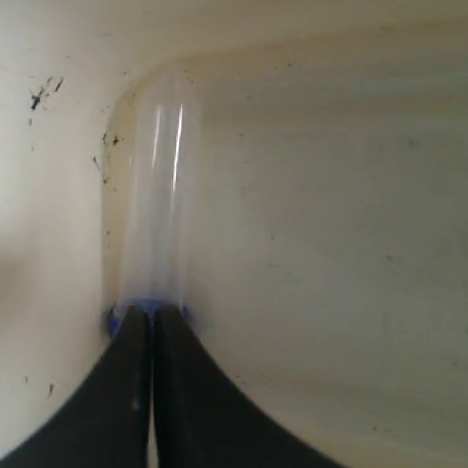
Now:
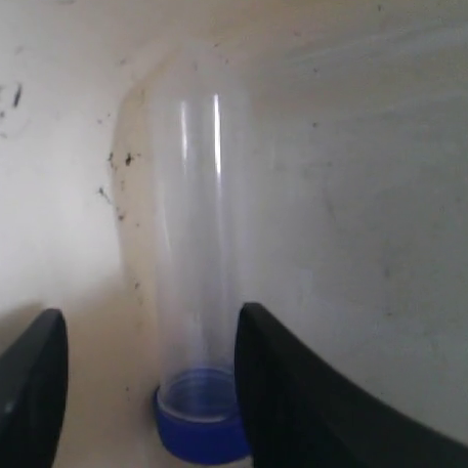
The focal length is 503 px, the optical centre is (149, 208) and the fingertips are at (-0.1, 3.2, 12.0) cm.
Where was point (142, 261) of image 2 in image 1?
[114, 216]
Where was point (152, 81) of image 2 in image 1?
[141, 88]
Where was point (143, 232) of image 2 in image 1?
[118, 195]
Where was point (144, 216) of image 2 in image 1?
[120, 184]
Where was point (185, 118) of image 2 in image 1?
[160, 118]
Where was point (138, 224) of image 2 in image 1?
[115, 189]
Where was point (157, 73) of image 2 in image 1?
[145, 83]
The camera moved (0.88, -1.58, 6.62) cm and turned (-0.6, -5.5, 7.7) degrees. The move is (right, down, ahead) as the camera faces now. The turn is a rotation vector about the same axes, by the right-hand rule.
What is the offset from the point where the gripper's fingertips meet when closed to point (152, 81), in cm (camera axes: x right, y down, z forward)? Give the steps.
Match in image 1: (141, 88)
Lens distortion: small
With the camera's turn undone = (141, 88) rotated by (0.6, 5.5, -7.7) degrees = (173, 81)
Disparity in x = 173 - 152 = 21 px
Pixels from centre = 173 - 149 = 24 px
Depth = (focal length × move right - pixels from centre × move ahead) / disparity = (503 × 0.88 - 24 × 6.62) / 21 = (442.64 - 158.88) / 21 = 283.76 / 21 = 13.5 cm
Right of the camera = (x - centre x) × depth / focal length = (152 - 149) × 13.5 / 503 = 0.1 cm
Down from the camera = (y - centre y) × depth / focal length = (81 - 208) × 13.5 / 503 = -3.4 cm
From the fingertips = (right, down, depth) - fingertips = (0.1, -3.4, 13.5) - (-0.1, 3.2, 12.0) = (0.2, -6.6, 1.5) cm
Would closing now pinch that exact spot? no
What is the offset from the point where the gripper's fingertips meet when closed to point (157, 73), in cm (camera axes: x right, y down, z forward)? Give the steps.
Match in image 1: (145, 83)
Lens distortion: small
With the camera's turn undone = (145, 83) rotated by (0.6, 5.5, -7.7) degrees = (176, 76)
Disparity in x = 176 - 157 = 19 px
Pixels from centre = 176 - 149 = 27 px
Depth = (focal length × move right - pixels from centre × move ahead) / disparity = (503 × 0.88 - 27 × 6.62) / 19 = (442.64 - 178.74) / 19 = 263.9 / 19 = 13.9 cm
Right of the camera = (x - centre x) × depth / focal length = (157 - 149) × 13.9 / 503 = 0.2 cm
Down from the camera = (y - centre y) × depth / focal length = (73 - 208) × 13.9 / 503 = -3.7 cm
From the fingertips = (right, down, depth) - fingertips = (0.2, -3.7, 13.9) - (-0.1, 3.2, 12.0) = (0.3, -6.9, 1.9) cm
Would closing now pinch that exact spot? no
